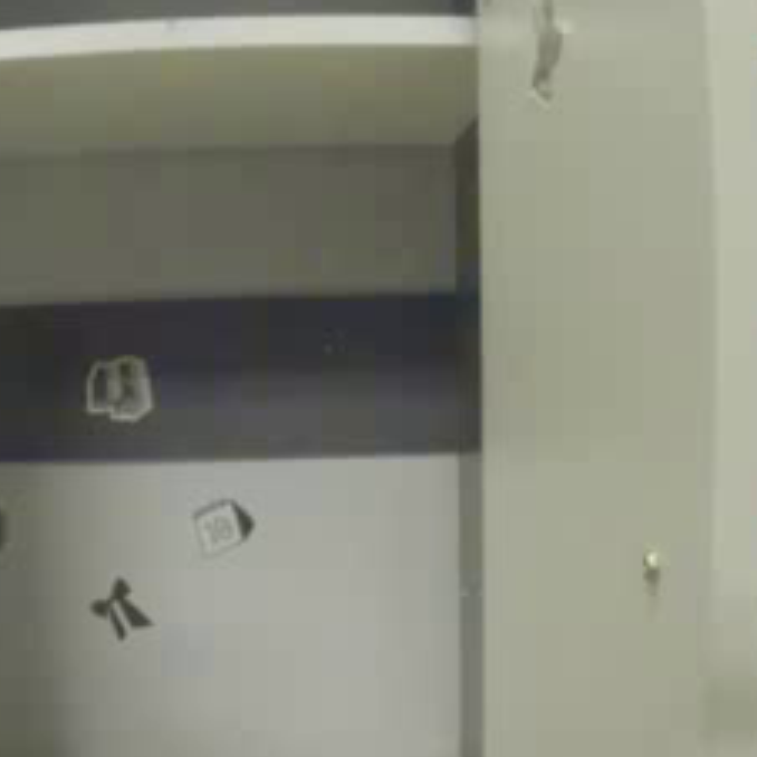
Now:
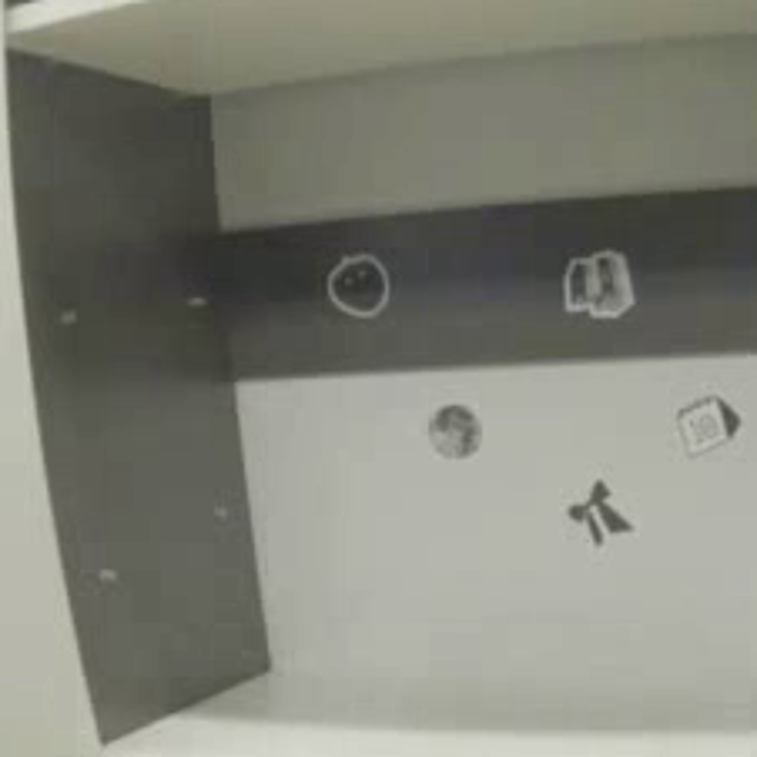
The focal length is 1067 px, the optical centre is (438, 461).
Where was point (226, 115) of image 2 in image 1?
out of view
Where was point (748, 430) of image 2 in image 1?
[261, 531]
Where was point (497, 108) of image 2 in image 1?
[35, 210]
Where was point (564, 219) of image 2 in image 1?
[93, 322]
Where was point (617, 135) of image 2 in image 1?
[146, 240]
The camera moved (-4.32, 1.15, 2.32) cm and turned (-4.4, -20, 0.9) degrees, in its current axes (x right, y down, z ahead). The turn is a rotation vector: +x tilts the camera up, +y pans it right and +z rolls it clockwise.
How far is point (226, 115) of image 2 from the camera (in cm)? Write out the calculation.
In image 1: out of view, so can't triangulate
Estimated depth: about 42.4 cm
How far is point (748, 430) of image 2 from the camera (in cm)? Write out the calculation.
In image 1: (261, 531)
Lens distortion: too large to triangulate
Estimated depth: about 41.2 cm
